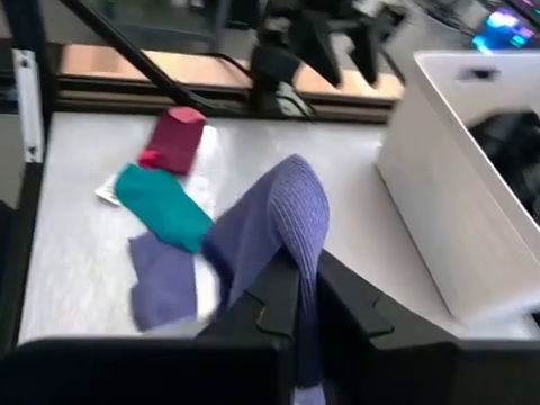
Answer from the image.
Looking through the camera, the paper tag @ (106, 191) is about 0.513 m away.
From the camera's viewpoint, the closer of the cloth @ (149, 190) and the purple garment @ (163, 296) is the purple garment.
The length of the purple garment @ (163, 296) is about 0.107 m.
